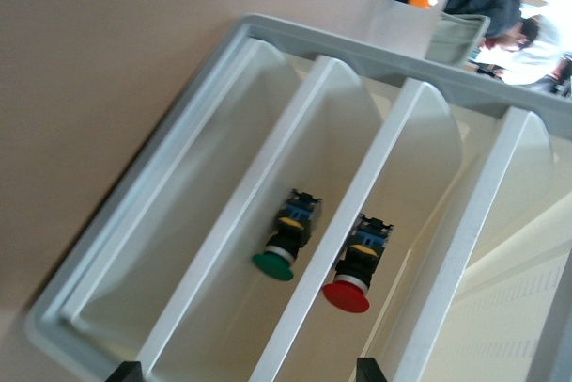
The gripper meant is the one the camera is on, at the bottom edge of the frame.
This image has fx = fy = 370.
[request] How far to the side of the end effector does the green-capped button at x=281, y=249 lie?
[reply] 16 mm right
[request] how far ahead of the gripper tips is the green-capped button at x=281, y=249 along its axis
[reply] 160 mm
